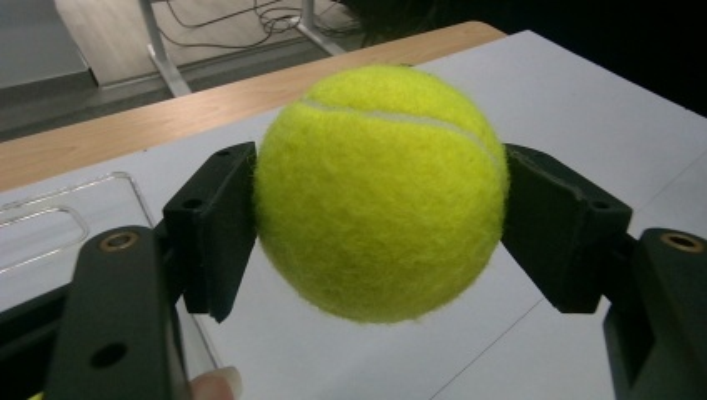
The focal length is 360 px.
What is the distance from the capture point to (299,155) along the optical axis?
86 mm

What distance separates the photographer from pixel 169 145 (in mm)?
336

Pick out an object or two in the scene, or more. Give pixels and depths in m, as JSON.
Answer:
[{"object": "ball", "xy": [379, 192], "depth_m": 0.080}]

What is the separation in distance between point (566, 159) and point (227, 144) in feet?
1.13

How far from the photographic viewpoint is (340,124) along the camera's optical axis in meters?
0.08

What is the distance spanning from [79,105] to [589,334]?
1772mm

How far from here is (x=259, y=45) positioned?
1908 millimetres

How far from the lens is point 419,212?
0.08m

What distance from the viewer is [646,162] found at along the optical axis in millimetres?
388

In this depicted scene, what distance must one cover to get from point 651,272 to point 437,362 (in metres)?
0.18

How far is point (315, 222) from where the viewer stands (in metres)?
0.09

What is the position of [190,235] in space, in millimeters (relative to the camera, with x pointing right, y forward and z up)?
(-34, 75, -7)

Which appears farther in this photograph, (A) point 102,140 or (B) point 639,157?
(B) point 639,157

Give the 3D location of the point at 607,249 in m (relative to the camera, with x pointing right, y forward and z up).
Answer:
(0.055, 0.078, -0.011)

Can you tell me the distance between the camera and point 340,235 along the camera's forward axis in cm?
8.4

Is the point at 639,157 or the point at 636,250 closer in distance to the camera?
the point at 636,250

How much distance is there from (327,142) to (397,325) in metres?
0.18

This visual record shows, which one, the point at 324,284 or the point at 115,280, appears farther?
the point at 324,284
